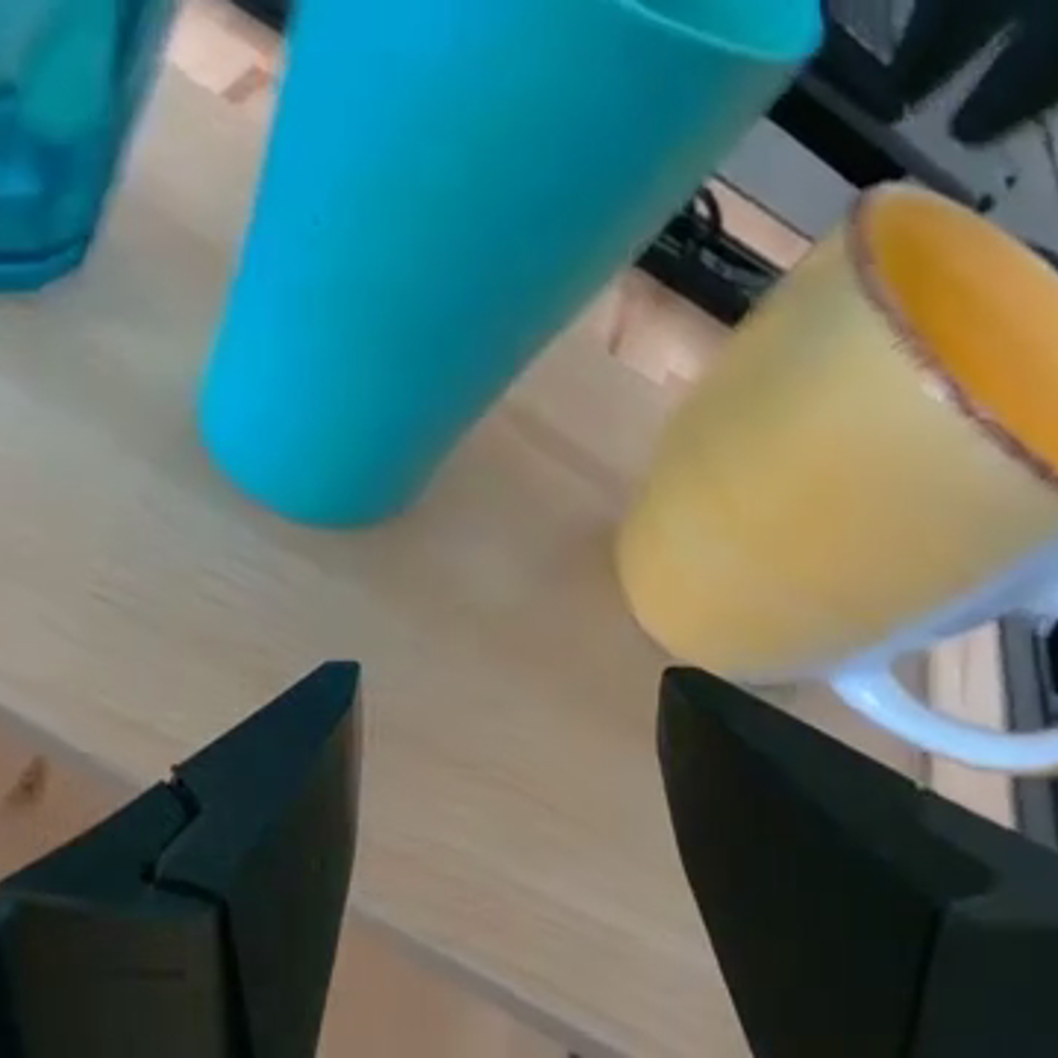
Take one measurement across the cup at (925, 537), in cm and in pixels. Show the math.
Real size: about 10.8 cm
Edge pixels: (852, 704), (1045, 266)
Size in the image = sqrt((1045 - 852)^2 + (704 - 266)^2) = 479 px
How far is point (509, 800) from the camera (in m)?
0.206
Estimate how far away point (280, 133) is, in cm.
16.4
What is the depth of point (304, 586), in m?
0.212
